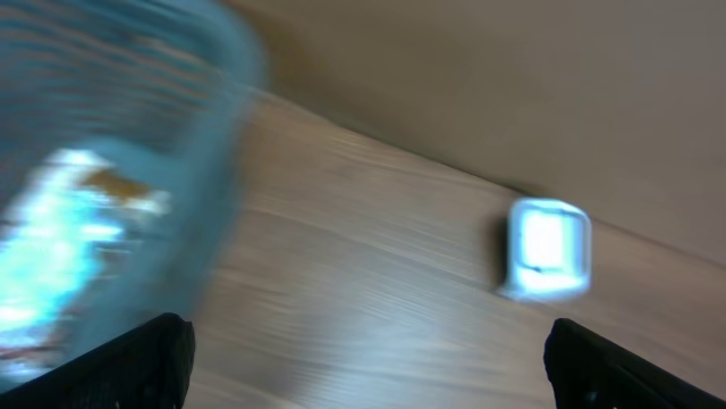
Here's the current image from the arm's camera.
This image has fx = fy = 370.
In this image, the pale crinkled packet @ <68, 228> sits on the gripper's left.
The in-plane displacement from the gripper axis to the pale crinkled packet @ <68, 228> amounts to 32.4 cm to the left and 12.6 cm down.
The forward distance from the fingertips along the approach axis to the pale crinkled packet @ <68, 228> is 27.5 cm.
